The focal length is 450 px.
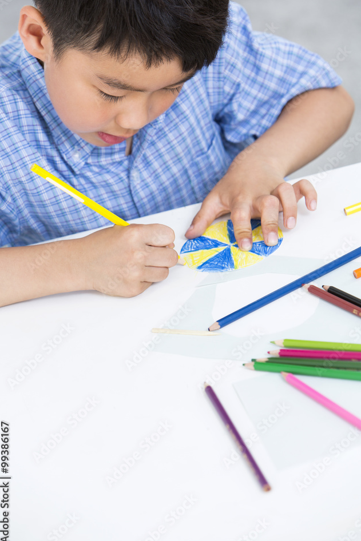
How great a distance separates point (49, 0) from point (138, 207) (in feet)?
1.12

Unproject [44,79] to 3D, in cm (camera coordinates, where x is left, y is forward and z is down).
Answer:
(19, 62, -27)

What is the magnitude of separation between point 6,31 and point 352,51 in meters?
1.55

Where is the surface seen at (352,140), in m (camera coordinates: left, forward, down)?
(-0.60, 1.55, -0.45)

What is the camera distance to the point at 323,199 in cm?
60

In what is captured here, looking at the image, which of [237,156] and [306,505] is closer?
[306,505]

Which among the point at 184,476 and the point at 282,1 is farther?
the point at 282,1

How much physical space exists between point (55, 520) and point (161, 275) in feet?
0.88

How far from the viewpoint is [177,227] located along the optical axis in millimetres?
609

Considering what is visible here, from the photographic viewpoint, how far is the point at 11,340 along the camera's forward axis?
1.58 ft

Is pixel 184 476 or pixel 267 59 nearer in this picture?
pixel 184 476

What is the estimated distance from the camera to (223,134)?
84cm

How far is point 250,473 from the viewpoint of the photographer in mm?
336

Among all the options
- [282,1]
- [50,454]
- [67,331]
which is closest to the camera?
[50,454]

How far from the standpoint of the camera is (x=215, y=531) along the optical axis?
0.31 meters

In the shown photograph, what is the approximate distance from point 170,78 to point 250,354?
0.31 meters

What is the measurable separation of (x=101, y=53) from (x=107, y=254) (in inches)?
8.6

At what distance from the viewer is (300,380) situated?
0.39 m

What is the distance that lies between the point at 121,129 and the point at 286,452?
1.39 ft

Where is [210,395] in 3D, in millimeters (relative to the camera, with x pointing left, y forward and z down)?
(-26, 389, 108)

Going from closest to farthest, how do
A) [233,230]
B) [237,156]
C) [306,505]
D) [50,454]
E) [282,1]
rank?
[306,505] < [50,454] < [233,230] < [237,156] < [282,1]

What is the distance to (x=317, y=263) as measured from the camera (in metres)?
0.51

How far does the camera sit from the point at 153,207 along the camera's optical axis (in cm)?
77
